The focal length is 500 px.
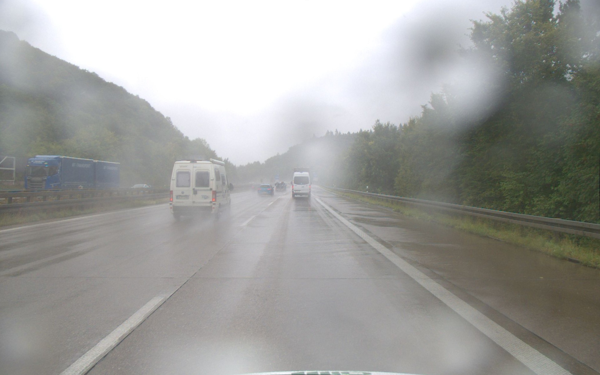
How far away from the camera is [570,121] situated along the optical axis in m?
17.4

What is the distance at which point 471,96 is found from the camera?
24509 millimetres

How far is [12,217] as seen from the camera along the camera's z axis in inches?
745

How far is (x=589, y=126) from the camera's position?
1609 cm

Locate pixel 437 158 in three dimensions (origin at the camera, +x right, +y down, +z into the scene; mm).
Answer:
(9482, -1792, 36087)

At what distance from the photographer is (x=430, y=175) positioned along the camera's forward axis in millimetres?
38634

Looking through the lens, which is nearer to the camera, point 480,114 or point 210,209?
point 210,209

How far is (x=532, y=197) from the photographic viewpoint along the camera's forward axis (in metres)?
21.0

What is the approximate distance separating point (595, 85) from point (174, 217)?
52.3 feet

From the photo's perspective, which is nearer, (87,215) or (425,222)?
(425,222)

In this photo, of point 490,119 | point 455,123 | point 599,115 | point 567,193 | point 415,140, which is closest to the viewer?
point 599,115

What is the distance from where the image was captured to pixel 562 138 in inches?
771

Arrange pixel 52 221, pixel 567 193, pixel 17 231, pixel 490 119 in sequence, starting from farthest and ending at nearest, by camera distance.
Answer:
pixel 490 119, pixel 52 221, pixel 567 193, pixel 17 231

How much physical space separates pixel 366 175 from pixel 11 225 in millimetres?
58620

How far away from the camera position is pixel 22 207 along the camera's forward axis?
19852 mm

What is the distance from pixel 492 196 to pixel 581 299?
20.7m

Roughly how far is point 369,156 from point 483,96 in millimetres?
46178

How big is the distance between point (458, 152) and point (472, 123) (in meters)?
1.98

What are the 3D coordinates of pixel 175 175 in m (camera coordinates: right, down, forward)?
(-5.13, -0.33, 19.95)

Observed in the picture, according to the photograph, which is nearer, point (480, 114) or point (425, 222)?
point (425, 222)

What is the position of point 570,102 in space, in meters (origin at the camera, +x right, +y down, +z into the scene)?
(11.64, -3.42, 22.16)

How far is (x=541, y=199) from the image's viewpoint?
19856 millimetres

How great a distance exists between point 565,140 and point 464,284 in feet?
47.6
